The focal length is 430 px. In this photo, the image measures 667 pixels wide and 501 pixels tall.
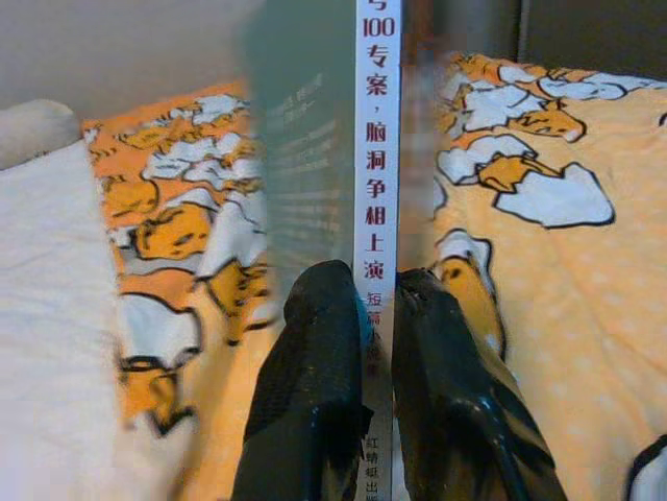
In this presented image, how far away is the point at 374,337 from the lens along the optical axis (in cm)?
8.8

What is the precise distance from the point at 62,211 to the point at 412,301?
795 millimetres

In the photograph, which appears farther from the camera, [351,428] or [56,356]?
[56,356]

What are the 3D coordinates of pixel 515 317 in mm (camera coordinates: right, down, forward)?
(143, 53, 340)

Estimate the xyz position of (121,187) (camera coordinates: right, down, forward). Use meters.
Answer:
(-0.369, -0.111, 0.721)

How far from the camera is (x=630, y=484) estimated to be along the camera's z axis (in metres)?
0.247

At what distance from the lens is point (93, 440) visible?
33.2 centimetres

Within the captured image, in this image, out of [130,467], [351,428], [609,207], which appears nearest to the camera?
[351,428]

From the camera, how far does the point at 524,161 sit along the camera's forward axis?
542 millimetres

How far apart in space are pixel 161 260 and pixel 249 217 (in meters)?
0.118

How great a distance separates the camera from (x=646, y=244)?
39.2 centimetres

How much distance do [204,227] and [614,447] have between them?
45.6 cm

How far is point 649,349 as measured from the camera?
0.303 m

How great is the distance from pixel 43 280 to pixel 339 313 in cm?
60.2

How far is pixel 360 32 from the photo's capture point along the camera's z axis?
74 millimetres

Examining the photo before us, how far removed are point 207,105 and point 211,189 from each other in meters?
0.508

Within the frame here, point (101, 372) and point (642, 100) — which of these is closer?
point (101, 372)

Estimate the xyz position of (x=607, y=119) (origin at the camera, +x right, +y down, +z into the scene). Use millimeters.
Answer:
(392, -194, 613)

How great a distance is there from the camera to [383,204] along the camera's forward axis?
0.265 feet

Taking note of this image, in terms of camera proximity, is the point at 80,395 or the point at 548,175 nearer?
the point at 80,395

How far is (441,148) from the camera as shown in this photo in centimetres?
61.4

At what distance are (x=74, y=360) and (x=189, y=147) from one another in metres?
0.512

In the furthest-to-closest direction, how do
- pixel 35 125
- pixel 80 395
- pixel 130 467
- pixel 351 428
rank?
1. pixel 35 125
2. pixel 80 395
3. pixel 130 467
4. pixel 351 428
